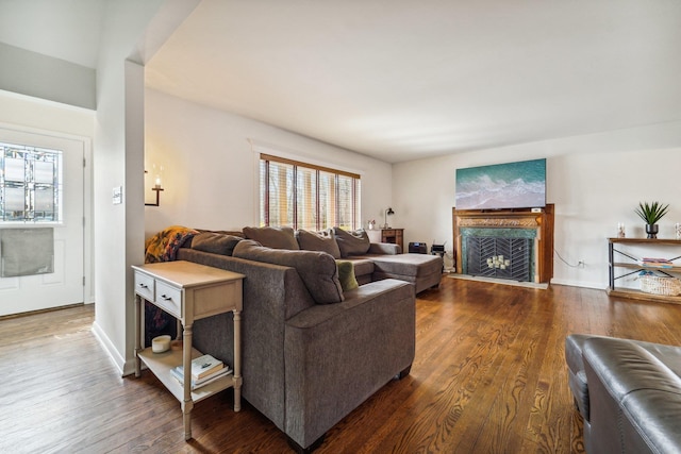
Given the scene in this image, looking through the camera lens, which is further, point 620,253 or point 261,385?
point 620,253

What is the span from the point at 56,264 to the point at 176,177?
1.87 metres

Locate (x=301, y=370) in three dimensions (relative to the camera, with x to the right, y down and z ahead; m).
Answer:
(-0.17, 0.63, 1.21)

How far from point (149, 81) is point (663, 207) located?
6686mm

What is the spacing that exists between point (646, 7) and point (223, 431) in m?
3.54

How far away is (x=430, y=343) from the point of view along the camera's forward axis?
239 centimetres

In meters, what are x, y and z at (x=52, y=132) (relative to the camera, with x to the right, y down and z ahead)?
(-3.36, -1.11, 3.25)

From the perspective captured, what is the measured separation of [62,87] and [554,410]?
425cm

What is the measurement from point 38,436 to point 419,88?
369 cm

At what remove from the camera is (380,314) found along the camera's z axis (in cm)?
164

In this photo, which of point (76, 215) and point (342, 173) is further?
point (342, 173)

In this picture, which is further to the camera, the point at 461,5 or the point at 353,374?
the point at 461,5

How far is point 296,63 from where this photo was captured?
239cm

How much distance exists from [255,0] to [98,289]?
2.73m

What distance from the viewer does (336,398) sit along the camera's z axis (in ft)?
4.47

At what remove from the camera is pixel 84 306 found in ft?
11.2

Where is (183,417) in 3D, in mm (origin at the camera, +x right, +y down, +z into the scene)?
(-804, 976, 1426)

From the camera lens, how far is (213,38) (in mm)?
2076

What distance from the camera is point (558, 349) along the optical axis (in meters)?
2.26

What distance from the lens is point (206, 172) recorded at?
132 inches

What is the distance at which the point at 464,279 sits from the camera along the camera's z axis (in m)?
5.07

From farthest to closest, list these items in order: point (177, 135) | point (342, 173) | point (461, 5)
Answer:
1. point (342, 173)
2. point (177, 135)
3. point (461, 5)

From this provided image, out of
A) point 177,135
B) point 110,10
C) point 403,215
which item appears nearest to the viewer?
point 110,10
